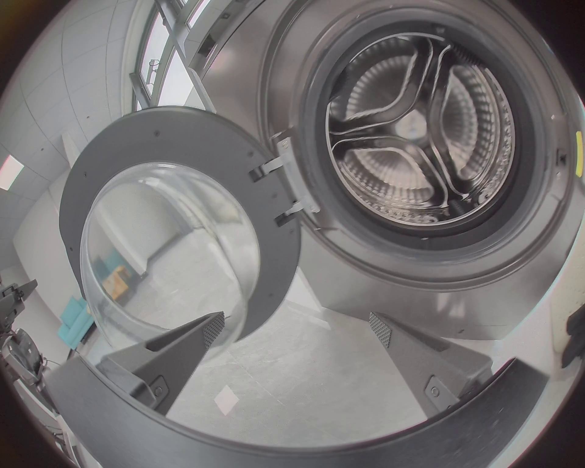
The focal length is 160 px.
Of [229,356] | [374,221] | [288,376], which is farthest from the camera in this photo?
[229,356]

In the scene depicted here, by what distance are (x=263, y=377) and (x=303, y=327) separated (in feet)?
0.723

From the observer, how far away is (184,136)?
0.153 m

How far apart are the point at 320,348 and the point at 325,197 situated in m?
0.456

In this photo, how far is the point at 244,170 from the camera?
0.194 m

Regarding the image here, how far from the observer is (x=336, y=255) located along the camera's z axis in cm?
30.2

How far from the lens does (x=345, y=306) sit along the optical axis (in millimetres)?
423

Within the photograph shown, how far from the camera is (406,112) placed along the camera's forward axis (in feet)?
0.878

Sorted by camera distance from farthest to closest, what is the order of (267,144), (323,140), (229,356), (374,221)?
(229,356) → (374,221) → (267,144) → (323,140)

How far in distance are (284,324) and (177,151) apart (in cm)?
60.3

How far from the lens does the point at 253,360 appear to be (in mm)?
462

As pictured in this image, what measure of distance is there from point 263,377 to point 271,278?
415 millimetres

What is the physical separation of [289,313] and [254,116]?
0.621 meters

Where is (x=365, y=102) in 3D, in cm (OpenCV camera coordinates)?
(19.0, -34.5, 31.6)

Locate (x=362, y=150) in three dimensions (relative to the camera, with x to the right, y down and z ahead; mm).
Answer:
(207, -247, 413)

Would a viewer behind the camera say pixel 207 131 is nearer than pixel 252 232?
Yes

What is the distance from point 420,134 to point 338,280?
0.417m

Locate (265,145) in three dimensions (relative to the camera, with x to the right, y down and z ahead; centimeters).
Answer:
(-4.3, -14.0, 22.8)

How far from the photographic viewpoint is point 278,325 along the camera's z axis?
552mm

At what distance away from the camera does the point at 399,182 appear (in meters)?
0.392

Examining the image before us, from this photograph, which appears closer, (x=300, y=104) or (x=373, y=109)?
(x=300, y=104)

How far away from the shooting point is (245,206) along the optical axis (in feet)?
0.694

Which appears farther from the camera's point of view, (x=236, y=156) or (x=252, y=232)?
(x=252, y=232)
